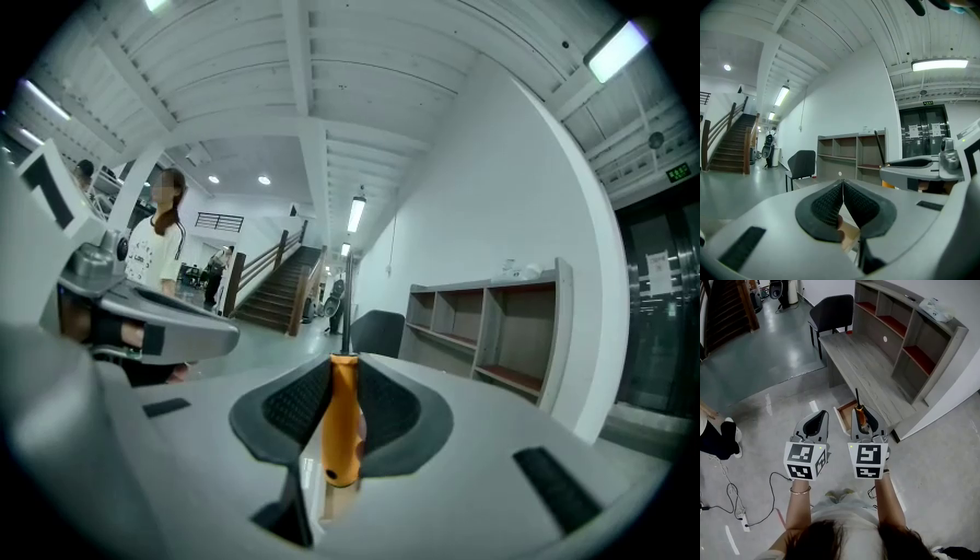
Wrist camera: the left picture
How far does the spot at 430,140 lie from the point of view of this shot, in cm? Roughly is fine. 123
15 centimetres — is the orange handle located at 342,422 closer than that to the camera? yes
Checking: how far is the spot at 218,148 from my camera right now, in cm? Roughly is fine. 300
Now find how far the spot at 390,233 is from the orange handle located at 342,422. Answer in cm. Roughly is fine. 241
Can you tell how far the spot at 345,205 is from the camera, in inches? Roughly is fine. 118
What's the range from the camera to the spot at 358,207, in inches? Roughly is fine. 93
